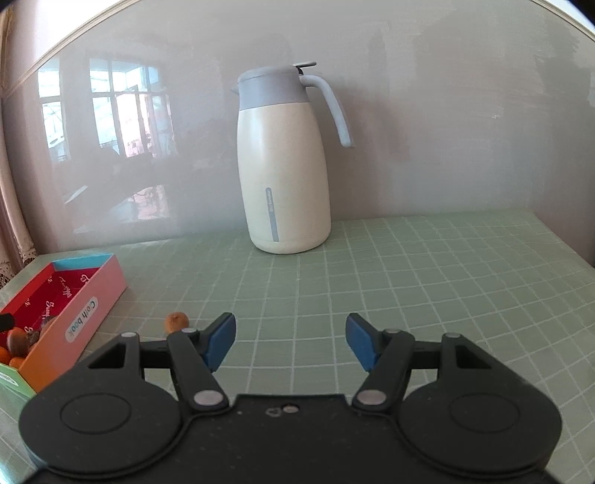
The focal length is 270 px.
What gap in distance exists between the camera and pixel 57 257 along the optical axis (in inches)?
20.65

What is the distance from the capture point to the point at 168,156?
0.479 m

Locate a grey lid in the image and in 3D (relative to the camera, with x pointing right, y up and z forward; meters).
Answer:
(271, 91), at (-0.027, 0.208, 0.313)

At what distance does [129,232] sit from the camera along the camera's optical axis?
56.0cm

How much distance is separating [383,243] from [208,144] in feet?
1.144

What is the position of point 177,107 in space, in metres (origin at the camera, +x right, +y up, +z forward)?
(-0.213, 0.272, 0.433)

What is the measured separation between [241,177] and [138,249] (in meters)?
0.280

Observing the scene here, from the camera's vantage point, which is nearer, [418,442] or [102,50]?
[418,442]

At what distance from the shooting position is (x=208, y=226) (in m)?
0.539

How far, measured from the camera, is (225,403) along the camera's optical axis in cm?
5.5

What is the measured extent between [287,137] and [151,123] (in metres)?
0.309

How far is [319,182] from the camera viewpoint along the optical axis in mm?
375

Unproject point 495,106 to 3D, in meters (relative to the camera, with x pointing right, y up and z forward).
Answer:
(0.394, 0.285, 0.374)

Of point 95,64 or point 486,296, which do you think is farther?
point 95,64

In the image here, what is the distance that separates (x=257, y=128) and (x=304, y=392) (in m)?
0.309

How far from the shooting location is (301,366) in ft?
0.745

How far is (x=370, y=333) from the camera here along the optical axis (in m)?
0.099

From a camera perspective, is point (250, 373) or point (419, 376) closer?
point (419, 376)
